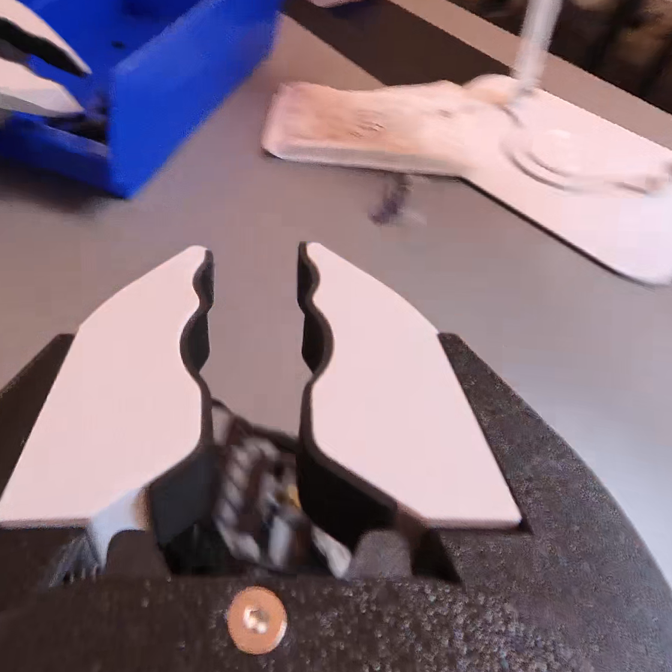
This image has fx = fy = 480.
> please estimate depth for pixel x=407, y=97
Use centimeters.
The depth is 42.9 cm.
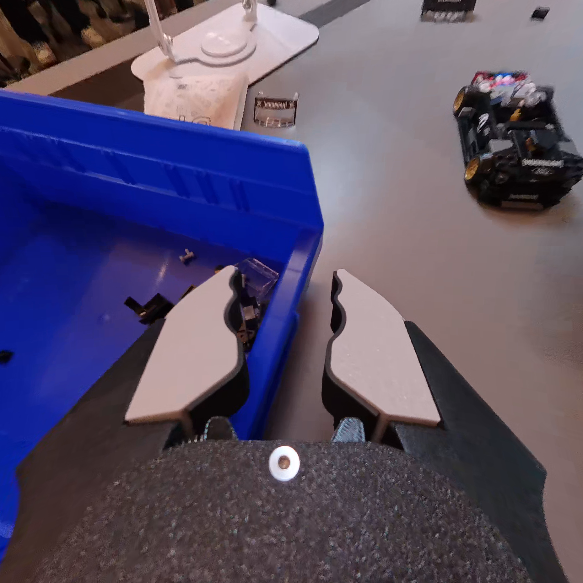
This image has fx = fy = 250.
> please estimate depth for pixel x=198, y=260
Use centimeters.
The depth is 21.9 cm.
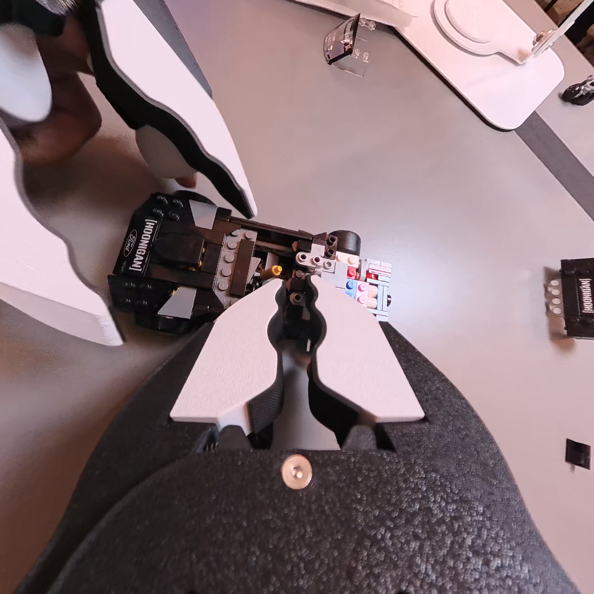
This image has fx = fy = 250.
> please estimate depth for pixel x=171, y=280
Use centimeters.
The depth is 12.3 cm.
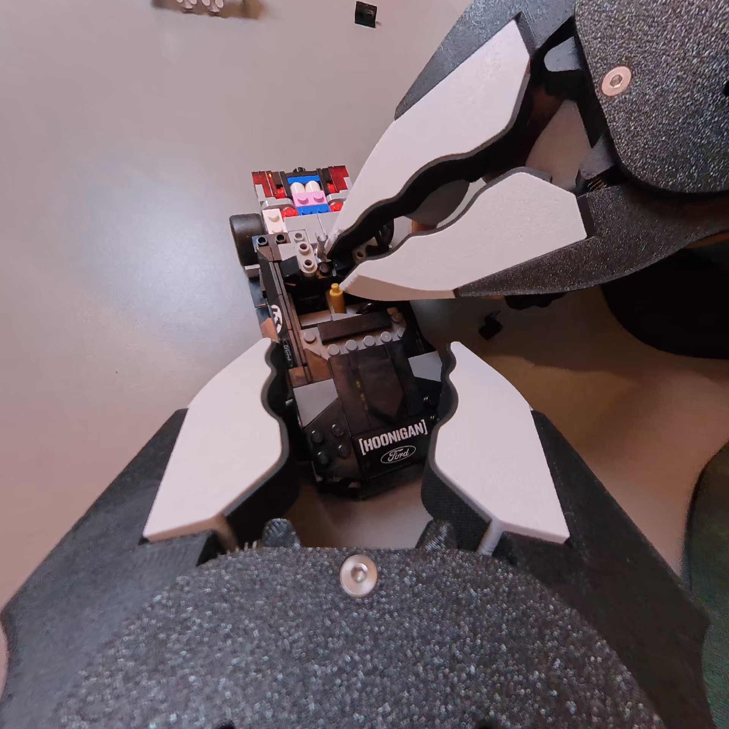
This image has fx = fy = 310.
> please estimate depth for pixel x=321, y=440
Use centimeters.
The depth is 11.3 cm.
